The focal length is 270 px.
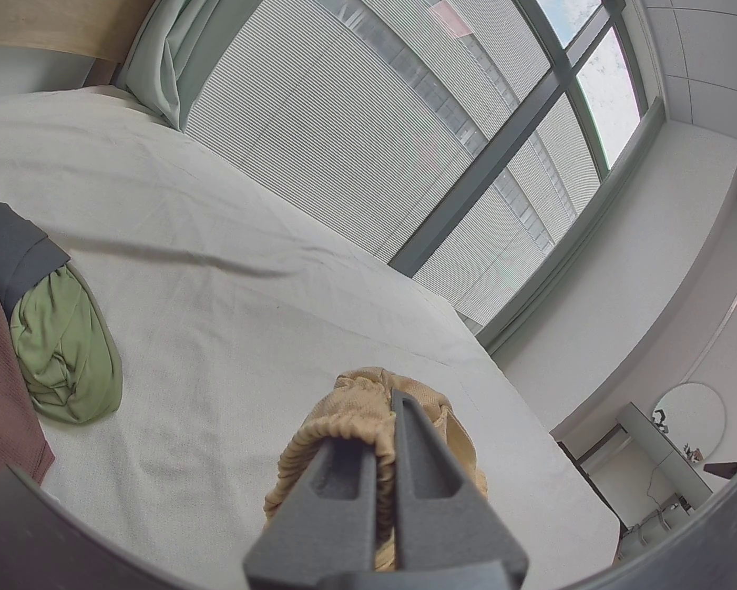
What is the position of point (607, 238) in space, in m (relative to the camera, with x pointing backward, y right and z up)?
(-1.579, 1.793, 0.355)

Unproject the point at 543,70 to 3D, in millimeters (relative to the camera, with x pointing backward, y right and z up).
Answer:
(-1102, 1065, 1317)

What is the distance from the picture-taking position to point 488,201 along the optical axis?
141.0 centimetres

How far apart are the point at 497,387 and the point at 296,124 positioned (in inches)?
51.64

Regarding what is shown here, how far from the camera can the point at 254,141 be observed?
0.939 meters

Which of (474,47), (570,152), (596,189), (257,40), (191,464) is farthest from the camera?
(596,189)

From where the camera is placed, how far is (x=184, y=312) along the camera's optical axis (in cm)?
32.5

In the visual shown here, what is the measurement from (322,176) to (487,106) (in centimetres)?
97.2

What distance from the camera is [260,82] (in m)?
0.804

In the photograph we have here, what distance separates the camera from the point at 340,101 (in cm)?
94.9

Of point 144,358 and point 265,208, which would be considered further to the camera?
point 265,208

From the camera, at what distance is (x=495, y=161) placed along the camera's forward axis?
4.115 feet

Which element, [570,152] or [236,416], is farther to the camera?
[570,152]

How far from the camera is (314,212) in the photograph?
1217 millimetres

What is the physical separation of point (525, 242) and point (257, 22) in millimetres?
1955

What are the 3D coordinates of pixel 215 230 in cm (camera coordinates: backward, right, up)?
(-51.4, -32.0, 12.6)

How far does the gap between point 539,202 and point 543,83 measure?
30.09 inches

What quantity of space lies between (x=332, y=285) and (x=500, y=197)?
1234 millimetres

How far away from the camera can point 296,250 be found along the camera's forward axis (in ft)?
2.422

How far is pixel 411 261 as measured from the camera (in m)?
1.476

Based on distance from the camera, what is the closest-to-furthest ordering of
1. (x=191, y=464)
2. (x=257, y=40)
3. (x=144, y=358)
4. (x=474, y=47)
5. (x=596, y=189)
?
(x=191, y=464) < (x=144, y=358) < (x=257, y=40) < (x=474, y=47) < (x=596, y=189)

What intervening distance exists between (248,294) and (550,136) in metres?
1.840

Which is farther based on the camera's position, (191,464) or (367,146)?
(367,146)
